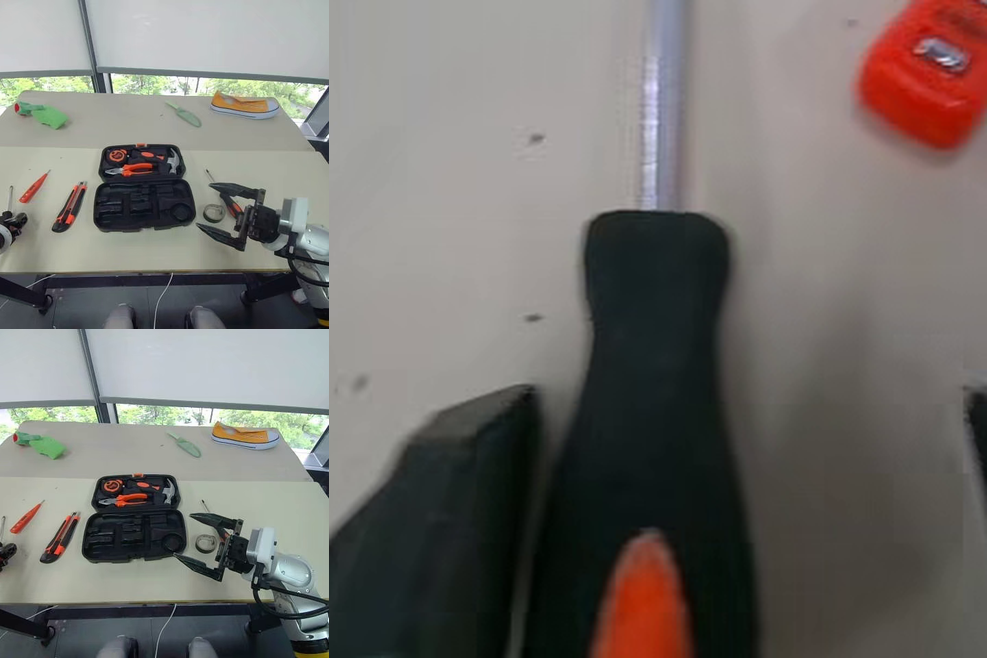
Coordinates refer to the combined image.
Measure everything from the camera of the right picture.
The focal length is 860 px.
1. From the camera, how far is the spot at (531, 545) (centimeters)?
Somewhere near 9.5 cm.
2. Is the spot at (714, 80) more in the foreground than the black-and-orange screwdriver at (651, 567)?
no
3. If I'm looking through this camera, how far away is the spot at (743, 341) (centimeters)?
10.7 cm, roughly.
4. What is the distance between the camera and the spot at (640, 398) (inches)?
Estimated at 3.7 in.
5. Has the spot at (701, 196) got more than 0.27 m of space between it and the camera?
no
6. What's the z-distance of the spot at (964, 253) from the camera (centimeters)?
The camera is 11.3 cm from the spot at (964, 253).
